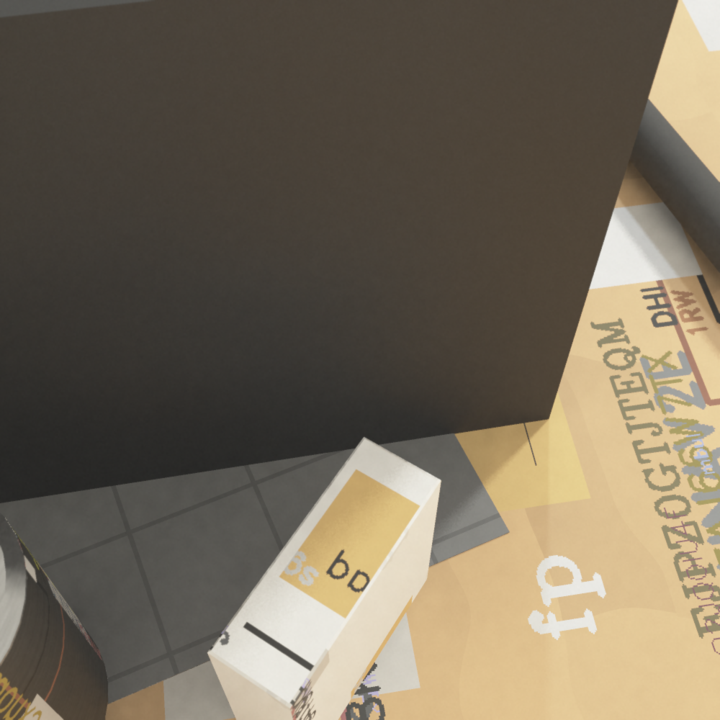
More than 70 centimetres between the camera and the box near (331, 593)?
no
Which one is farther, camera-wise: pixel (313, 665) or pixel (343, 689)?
pixel (343, 689)
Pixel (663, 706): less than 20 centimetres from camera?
no
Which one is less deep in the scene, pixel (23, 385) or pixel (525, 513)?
pixel (23, 385)
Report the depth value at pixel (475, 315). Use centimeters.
34.0
